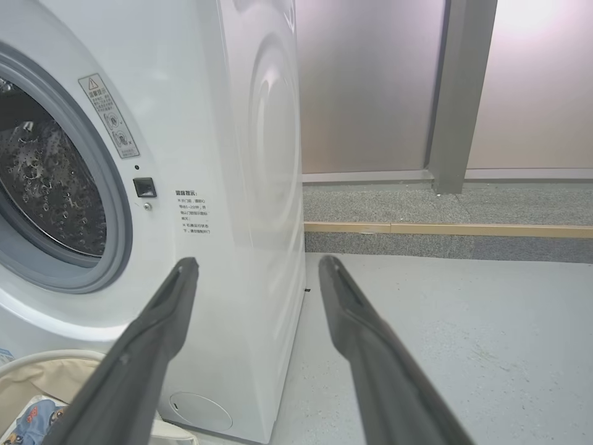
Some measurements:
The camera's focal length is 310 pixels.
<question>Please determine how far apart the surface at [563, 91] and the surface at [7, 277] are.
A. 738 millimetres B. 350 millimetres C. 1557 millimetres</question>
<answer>C. 1557 millimetres</answer>
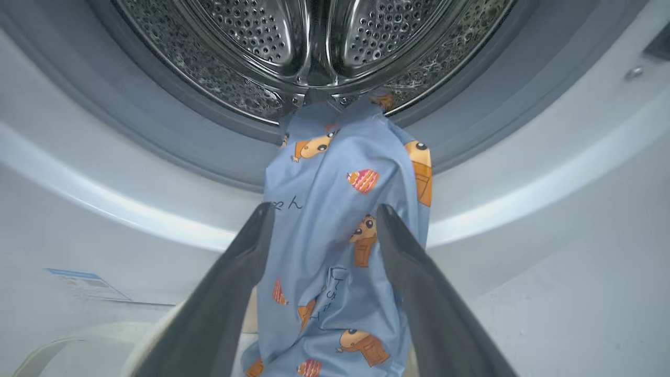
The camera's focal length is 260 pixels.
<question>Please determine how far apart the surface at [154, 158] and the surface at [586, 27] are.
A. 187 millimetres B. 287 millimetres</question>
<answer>B. 287 millimetres</answer>
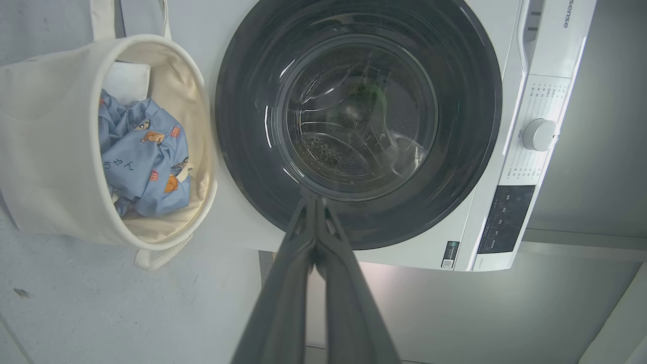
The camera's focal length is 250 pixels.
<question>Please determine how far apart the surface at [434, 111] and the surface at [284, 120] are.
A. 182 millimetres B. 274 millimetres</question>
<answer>B. 274 millimetres</answer>
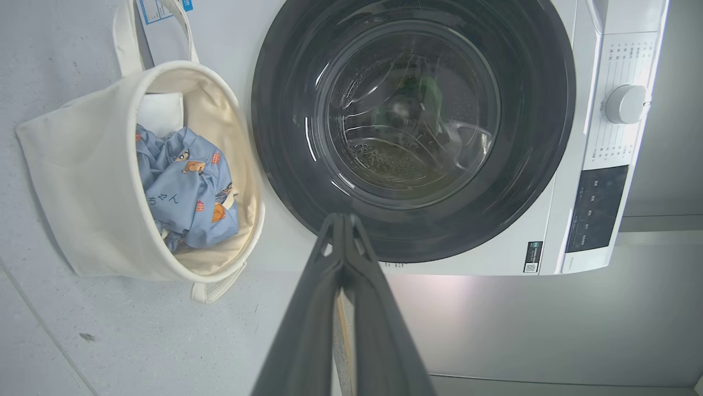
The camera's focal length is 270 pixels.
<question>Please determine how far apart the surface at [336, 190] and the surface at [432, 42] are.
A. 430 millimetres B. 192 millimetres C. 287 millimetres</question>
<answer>C. 287 millimetres</answer>
